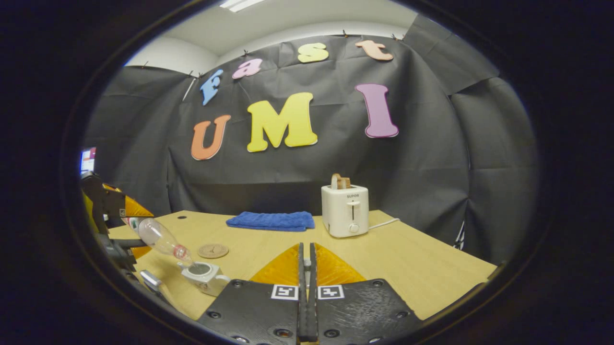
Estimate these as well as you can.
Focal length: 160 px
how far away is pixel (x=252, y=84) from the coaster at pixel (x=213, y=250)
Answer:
101.3 cm
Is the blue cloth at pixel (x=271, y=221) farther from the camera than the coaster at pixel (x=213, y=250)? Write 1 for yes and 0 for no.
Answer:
1
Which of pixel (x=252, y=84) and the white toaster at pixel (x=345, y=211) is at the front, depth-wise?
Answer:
The white toaster at pixel (x=345, y=211), it seems.
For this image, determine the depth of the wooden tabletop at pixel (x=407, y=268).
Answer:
That's 20.4 cm.
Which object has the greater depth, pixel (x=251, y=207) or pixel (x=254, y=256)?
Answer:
Pixel (x=251, y=207) sits farther back.
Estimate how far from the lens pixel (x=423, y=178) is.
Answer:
Somewhere near 52.8 cm.
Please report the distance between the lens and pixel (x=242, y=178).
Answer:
72.3 cm from the camera.
